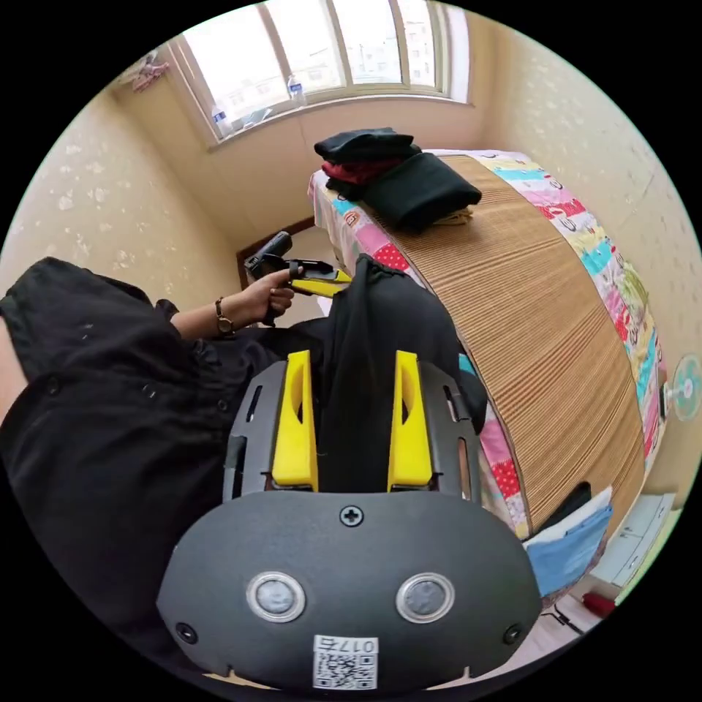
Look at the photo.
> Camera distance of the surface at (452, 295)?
48.0 cm
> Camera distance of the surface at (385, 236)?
55.7 cm
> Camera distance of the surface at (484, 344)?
43.6 cm
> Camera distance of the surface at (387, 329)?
34.4 cm
